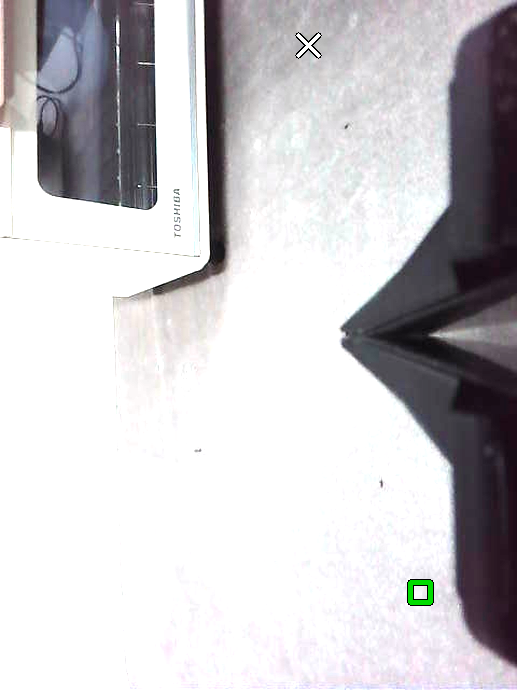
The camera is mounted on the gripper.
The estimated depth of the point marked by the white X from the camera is 33.7 cm.
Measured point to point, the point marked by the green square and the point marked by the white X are 34.5 cm apart.
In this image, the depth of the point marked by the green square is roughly 25.5 cm.
